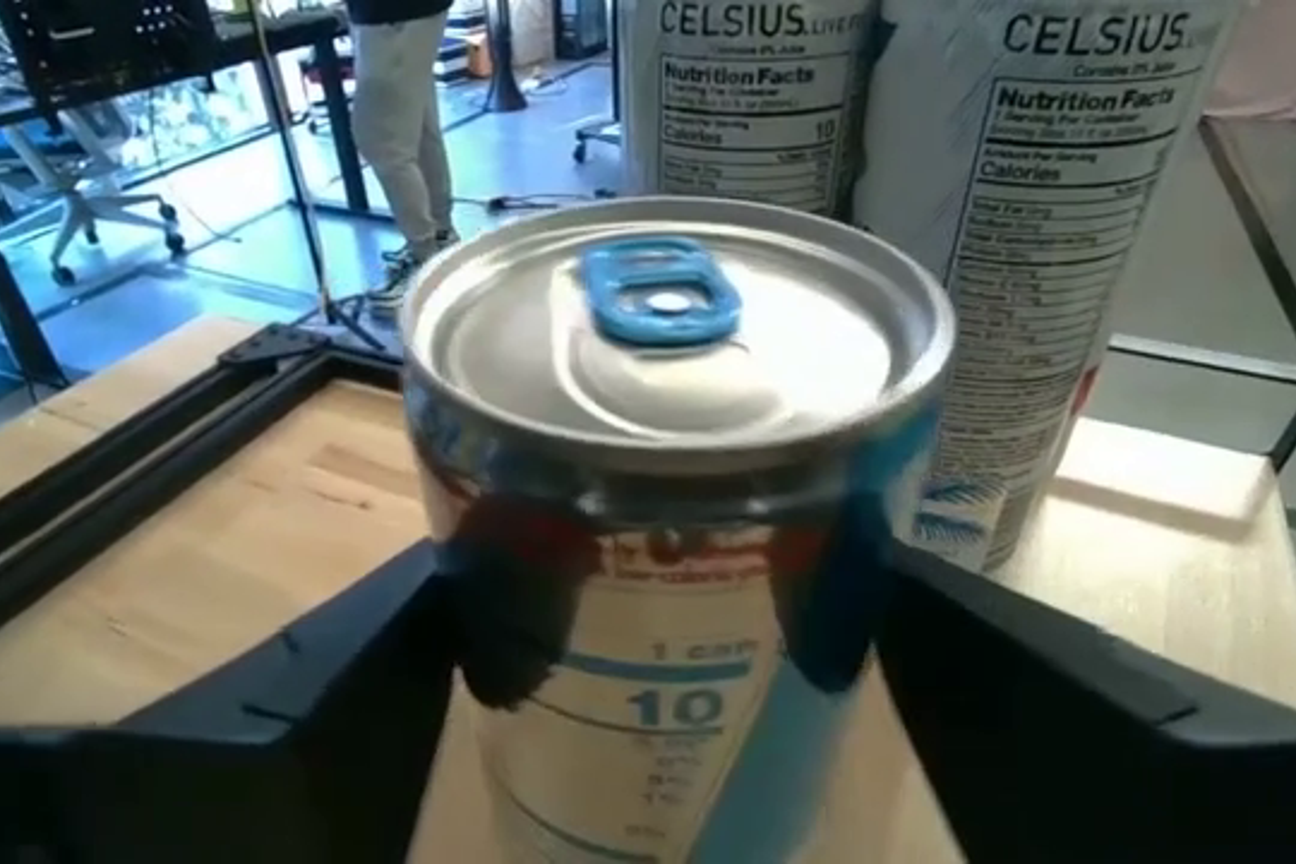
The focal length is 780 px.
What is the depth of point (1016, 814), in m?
0.07
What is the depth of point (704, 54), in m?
0.15
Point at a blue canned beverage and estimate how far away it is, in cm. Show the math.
Position in the image: (682, 349)
Endpoints: (433, 529), (906, 529)
Size in the image = 906 - 433 = 473 px
Actual size ≈ 5.0 cm
Distance from the camera = focal length * actual size / size in the image = 780 * 5.0 / 473 = 8.2 cm
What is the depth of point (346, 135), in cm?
310.2
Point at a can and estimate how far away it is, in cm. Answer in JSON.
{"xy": [1035, 99], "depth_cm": 13.1}
